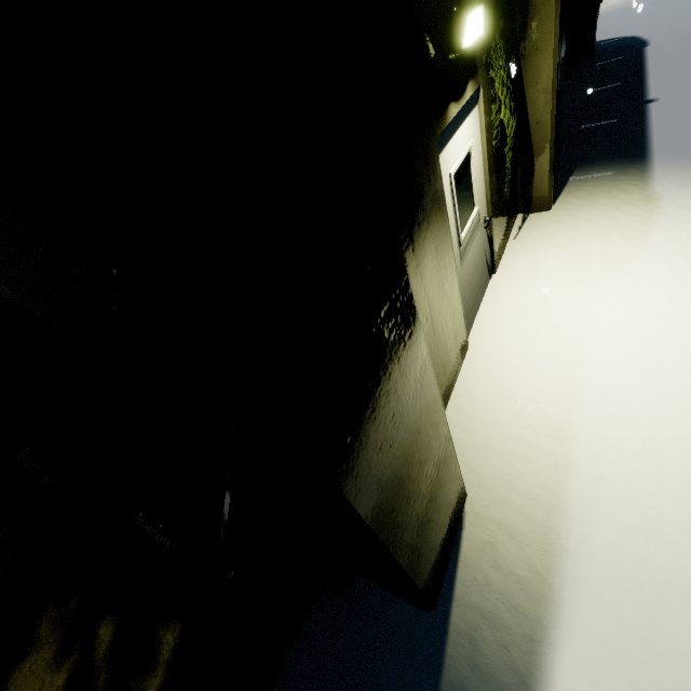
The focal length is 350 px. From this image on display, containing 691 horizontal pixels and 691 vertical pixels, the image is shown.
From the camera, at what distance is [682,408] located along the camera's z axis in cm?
298

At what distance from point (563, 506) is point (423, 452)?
166cm

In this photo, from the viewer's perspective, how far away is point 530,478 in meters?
3.00

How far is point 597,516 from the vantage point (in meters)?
2.66

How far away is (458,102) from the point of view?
10.1 feet

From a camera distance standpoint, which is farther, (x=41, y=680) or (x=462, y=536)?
(x=41, y=680)

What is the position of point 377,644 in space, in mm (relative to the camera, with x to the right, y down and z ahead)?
(237, 2219, 2568)

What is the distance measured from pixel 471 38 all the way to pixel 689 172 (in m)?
4.97

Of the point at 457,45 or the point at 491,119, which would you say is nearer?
the point at 457,45

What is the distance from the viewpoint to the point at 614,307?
397 cm

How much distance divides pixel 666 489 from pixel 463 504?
1492 millimetres

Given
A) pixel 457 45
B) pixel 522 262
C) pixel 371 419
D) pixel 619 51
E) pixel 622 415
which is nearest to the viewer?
pixel 371 419

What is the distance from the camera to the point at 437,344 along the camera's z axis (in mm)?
3334

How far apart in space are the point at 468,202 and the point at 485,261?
1103mm

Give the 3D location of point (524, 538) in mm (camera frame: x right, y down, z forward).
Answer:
(1408, 1519, 2723)

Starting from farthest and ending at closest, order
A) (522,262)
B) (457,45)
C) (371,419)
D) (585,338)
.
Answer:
(522,262) → (585,338) → (457,45) → (371,419)

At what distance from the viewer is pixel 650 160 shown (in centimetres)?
583

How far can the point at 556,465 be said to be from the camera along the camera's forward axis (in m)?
3.00

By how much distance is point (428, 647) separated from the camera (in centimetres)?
246

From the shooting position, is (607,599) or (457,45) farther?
(457,45)

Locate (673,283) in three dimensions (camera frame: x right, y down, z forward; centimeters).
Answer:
(372, -70, 392)

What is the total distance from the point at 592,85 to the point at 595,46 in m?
4.51

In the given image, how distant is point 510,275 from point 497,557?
371 cm
